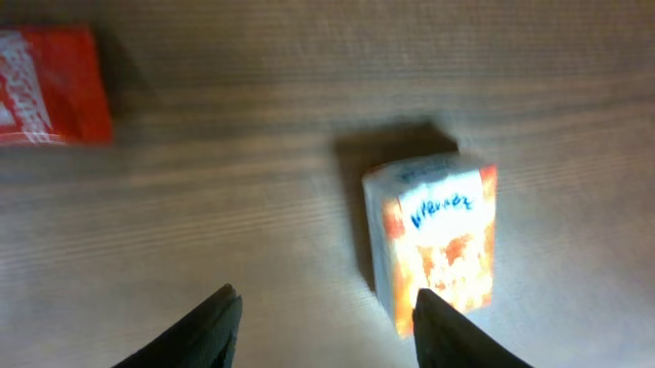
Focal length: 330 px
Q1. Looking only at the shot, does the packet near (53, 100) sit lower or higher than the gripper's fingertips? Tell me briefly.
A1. The packet near (53, 100) is higher in the shot.

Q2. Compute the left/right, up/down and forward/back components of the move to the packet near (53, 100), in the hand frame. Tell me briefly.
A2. Shift 8 centimeters left, 5 centimeters up and 3 centimeters forward.

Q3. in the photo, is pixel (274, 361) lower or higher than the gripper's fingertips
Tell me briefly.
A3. In the photo, pixel (274, 361) appears lower than the gripper's fingertips.

